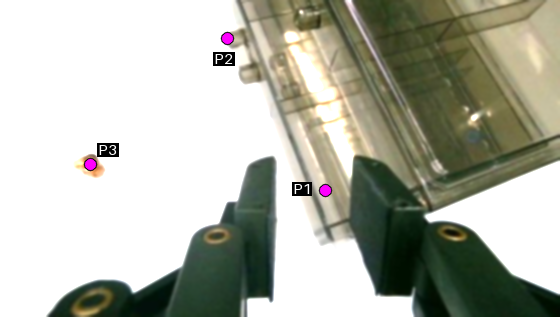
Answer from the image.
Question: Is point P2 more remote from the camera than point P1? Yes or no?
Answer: No

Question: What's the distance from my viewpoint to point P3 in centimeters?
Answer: 20.5 cm

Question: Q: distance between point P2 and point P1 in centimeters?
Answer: 11.3 cm

